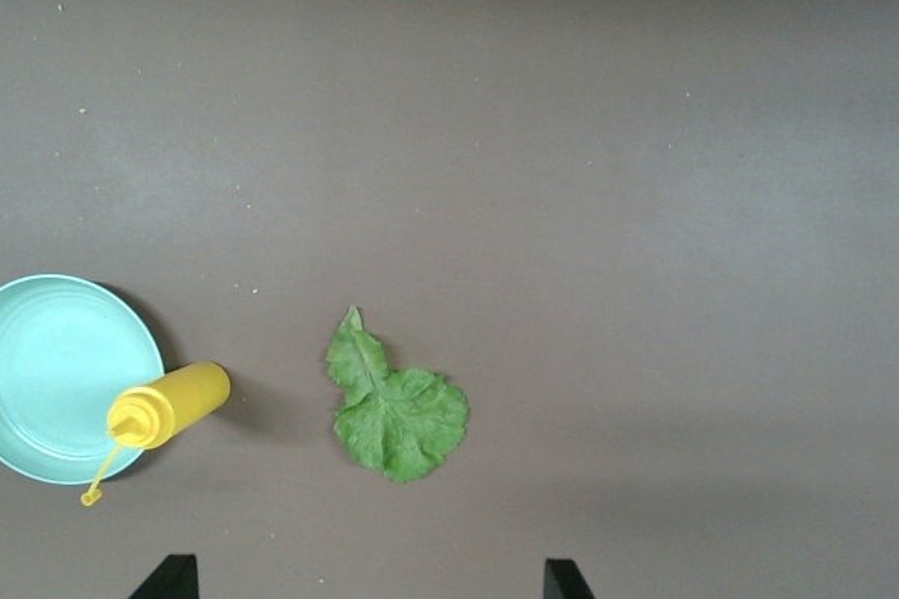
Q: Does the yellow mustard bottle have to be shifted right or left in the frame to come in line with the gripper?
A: Right.
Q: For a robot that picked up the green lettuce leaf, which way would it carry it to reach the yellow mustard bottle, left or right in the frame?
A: Left.
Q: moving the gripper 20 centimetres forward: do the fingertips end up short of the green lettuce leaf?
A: Yes.
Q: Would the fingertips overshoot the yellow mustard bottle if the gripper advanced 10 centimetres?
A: No.
